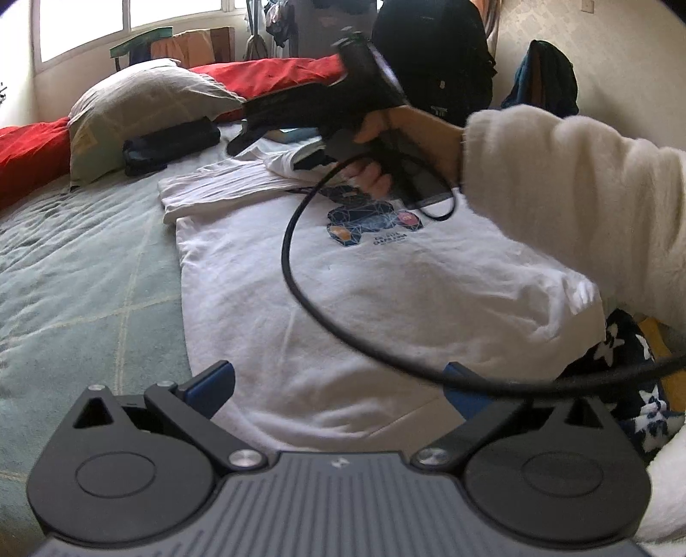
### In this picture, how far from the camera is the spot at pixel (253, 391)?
19 cm or so.

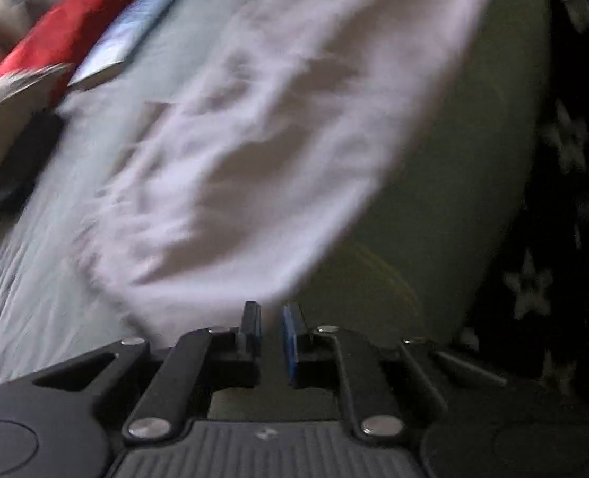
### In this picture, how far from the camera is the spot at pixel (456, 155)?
21 cm or so.

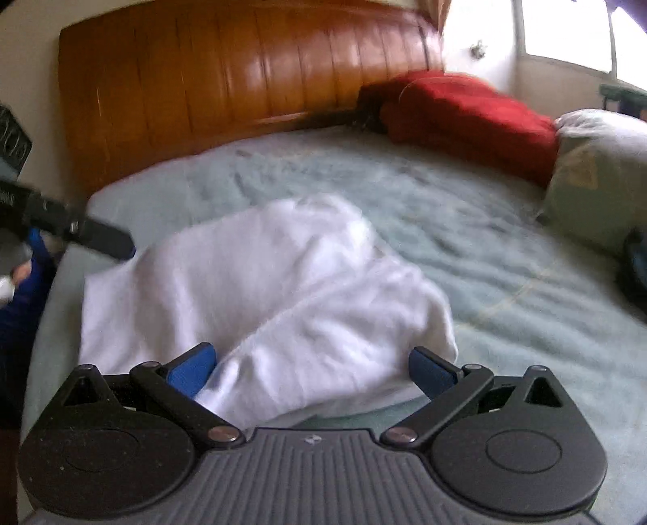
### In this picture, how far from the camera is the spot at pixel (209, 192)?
46 cm or so.

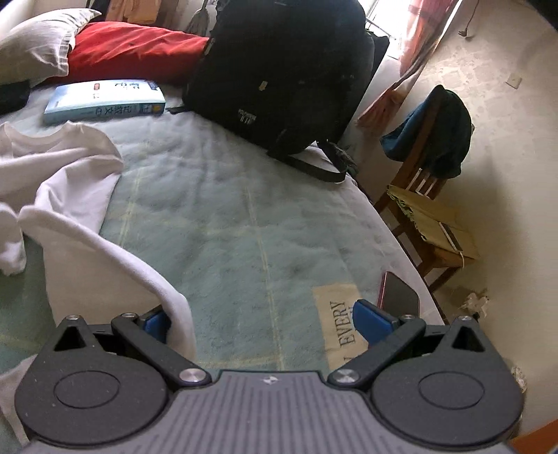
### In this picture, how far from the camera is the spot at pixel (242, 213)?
33 cm or so.

